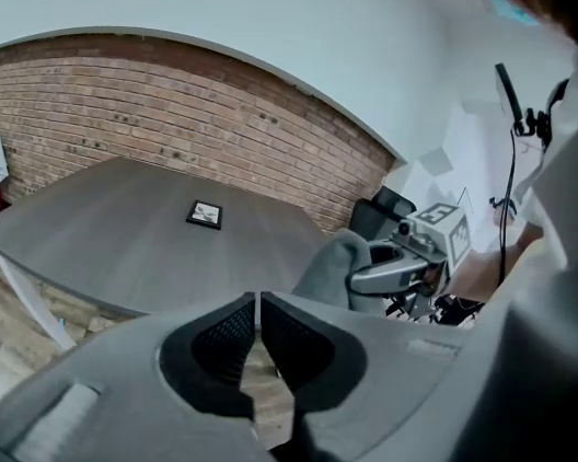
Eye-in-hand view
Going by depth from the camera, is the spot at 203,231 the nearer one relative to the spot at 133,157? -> Yes.
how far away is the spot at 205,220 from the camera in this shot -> That's 19.4 in.
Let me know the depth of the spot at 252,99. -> About 27.9 in.
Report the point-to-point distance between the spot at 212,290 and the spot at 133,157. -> They're about 36.3 in apart.
